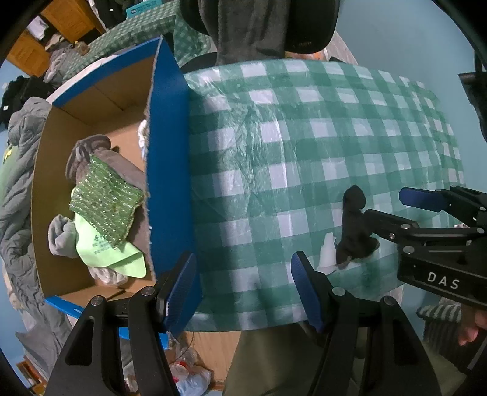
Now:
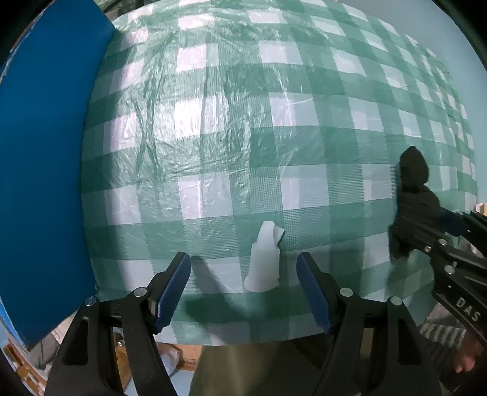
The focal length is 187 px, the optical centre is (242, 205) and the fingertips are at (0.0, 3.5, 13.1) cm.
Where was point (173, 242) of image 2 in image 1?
[274, 252]
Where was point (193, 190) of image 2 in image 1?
[286, 219]
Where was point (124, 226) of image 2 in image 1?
[239, 245]
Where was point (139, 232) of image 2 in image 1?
[250, 249]
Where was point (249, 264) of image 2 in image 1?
[319, 259]
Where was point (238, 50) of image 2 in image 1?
[299, 127]
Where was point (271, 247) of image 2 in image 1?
[331, 248]
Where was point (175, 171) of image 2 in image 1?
[274, 209]
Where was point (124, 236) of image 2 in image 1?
[237, 252]
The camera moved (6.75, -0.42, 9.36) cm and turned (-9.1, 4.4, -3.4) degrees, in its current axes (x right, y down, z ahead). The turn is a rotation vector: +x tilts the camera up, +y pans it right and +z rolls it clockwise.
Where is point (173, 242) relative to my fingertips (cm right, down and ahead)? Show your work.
Match in image 1: (274, 252)
Lens distortion: small
Without the rotation = (274, 252) rotated by (9.1, -4.4, 3.4) degrees = (257, 222)
Disparity in x = 257 − 173 = 84 px
Pixels from centre = 257 − 242 = 15 px
Depth = (focal length × move right − pixels from centre × move ahead) ÷ disparity = (187 × 6.75 − 15 × 9.36) ÷ 84 = (1262.25 − 140.4) ÷ 84 = 1121.85 ÷ 84 = 13.4 cm
Right of the camera ≈ -5.2 cm
Down from the camera ≈ 2.8 cm
From the fingertips = (right, down, depth) − fingertips = (-5.2, 2.8, 13.4) − (0.0, 3.5, 13.1) = (-5.2, -0.7, 0.3) cm
Would closing now pinch that exact spot? no
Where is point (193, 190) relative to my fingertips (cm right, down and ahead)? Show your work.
Match in image 1: (286, 219)
Lens distortion: small
Without the rotation = (286, 219) rotated by (9.1, -4.4, 3.4) degrees = (271, 191)
Disparity in x = 271 − 193 = 78 px
Pixels from centre = 271 − 242 = 29 px
Depth = (focal length × move right − pixels from centre × move ahead) ÷ disparity = (187 × 6.75 − 29 × 9.36) ÷ 78 = (1262.25 − 271.44) ÷ 78 = 990.81 ÷ 78 = 12.7 cm
Right of the camera ≈ -3.5 cm
Down from the camera ≈ -1.1 cm
From the fingertips = (right, down, depth) − fingertips = (-3.5, -1.1, 12.7) − (0.0, 3.5, 13.1) = (-3.5, -4.6, -0.4) cm
Would closing now pinch that exact spot? no
